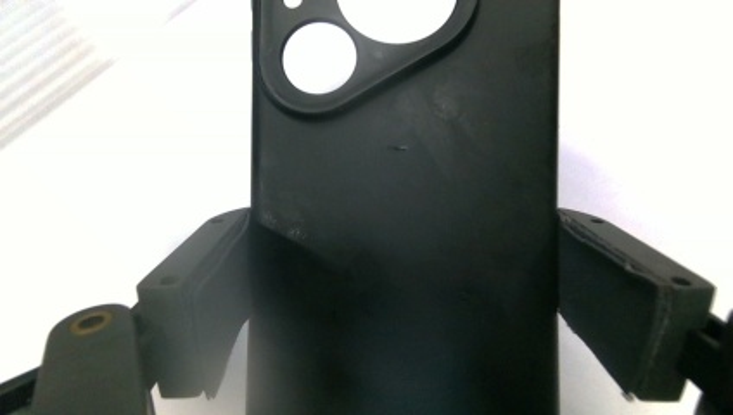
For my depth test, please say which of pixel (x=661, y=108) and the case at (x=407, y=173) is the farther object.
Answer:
Pixel (x=661, y=108).
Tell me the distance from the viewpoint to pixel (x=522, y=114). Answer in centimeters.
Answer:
8 centimeters.
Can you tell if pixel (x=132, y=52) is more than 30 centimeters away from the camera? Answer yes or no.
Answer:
No.
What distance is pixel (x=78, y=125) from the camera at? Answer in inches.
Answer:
7 inches.
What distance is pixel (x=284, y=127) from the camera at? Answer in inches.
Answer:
3 inches.
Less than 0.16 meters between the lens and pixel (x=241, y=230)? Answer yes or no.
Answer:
Yes.
